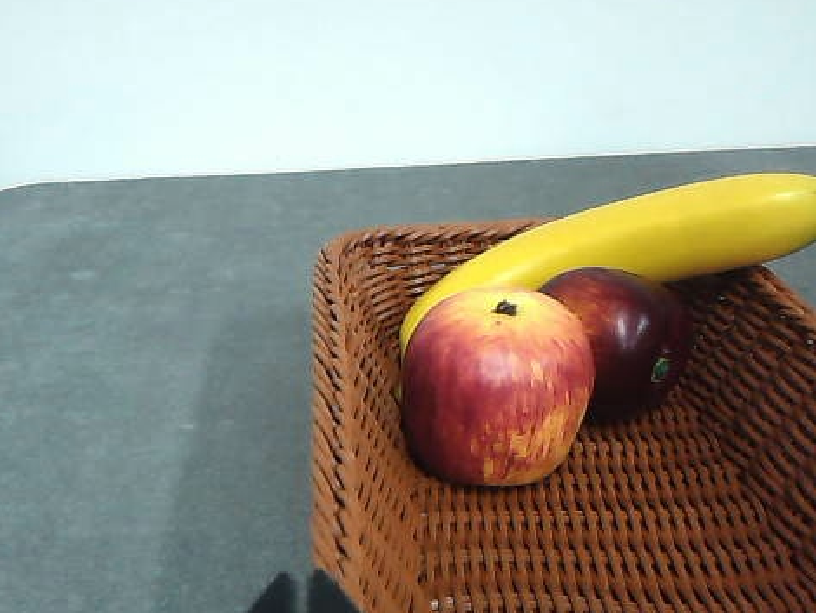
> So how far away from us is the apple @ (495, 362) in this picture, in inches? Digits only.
10.7
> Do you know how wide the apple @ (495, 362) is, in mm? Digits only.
68
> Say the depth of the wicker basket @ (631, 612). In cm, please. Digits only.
25.7
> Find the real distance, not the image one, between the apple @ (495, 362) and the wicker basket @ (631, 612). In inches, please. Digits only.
3.6
